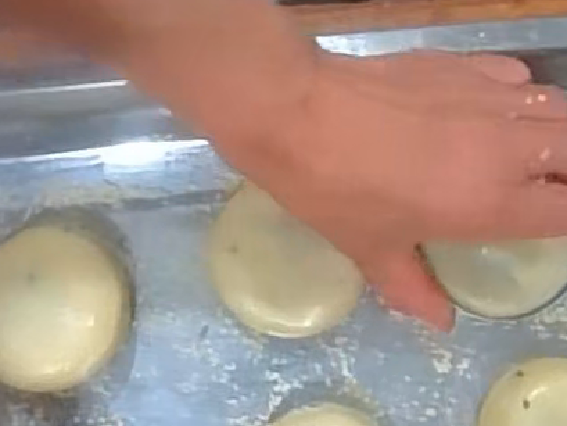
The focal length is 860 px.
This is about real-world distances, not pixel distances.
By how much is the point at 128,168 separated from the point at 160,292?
0.05m

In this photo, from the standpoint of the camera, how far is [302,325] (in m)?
0.33

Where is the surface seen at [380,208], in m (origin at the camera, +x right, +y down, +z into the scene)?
(0.031, -0.001, 0.277)

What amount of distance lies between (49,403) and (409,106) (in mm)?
182

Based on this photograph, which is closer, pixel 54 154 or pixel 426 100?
pixel 426 100

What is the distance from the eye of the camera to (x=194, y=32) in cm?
24.2

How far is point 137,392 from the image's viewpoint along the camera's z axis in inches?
13.27

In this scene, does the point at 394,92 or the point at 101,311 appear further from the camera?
the point at 101,311

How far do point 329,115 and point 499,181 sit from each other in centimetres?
6.3

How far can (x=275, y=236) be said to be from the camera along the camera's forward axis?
1.068 feet

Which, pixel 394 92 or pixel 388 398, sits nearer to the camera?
pixel 394 92

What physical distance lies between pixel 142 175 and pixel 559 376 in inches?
7.10

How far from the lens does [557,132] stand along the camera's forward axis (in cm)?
29.6

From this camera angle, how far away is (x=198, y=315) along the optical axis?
1.119ft

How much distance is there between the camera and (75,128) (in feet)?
1.12

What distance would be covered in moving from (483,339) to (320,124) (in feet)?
0.41

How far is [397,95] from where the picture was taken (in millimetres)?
274

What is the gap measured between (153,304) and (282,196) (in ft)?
0.31

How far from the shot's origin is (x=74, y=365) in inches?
12.68

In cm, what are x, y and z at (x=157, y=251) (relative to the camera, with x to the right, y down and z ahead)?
(-5.1, 1.6, 34.7)

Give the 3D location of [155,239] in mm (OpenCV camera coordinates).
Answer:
(-51, 11, 348)
